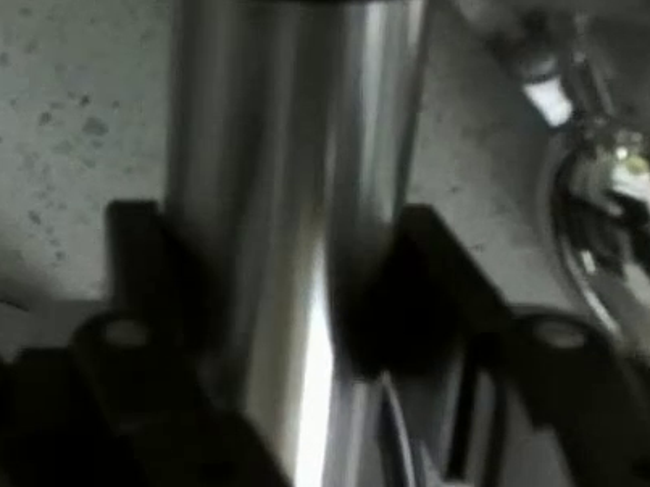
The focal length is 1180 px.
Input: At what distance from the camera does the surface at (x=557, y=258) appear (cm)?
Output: 19.2 centimeters
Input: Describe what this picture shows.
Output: A blurry close-up shows a shiny metallic cylinder between two black gripper fingers, with a speckled grey surface behind and another shiny, reflective object at the right.
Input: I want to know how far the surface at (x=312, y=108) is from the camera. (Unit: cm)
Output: 14.0 centimeters
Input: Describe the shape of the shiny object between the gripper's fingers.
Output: It is cylindrical, with straight sides.
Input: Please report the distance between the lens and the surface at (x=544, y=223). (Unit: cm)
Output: 19.2 centimeters
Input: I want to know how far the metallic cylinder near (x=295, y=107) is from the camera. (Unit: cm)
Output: 13.9 centimeters
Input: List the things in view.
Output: Metallic cylinder, black gripper fingers, speckled grey surface, shiny object at right
